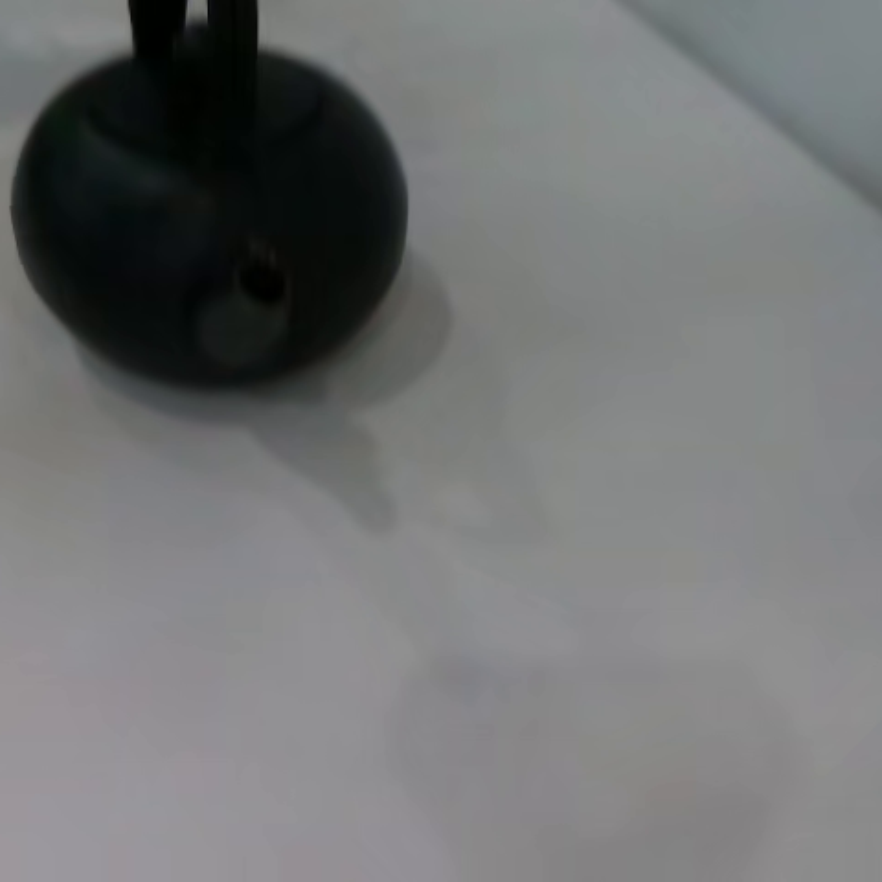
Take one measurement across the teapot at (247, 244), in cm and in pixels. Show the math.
Actual size ≈ 11.5 cm
Edges: (74, 81), (345, 336)
Size in the image = √((345 − 74)² + (336 − 81)²) = 372 px
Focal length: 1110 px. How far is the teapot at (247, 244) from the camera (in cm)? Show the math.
Depth = focal length × actual size ÷ size in the image = 1110 × 11.5 ÷ 372 = 34.3 cm
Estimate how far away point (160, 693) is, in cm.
29.4
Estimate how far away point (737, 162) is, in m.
0.485
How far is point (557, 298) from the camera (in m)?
0.420
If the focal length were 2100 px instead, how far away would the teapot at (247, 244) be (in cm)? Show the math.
Depth = focal length × actual size ÷ size in the image = 2100 × 11.5 ÷ 372 = 64.9 cm
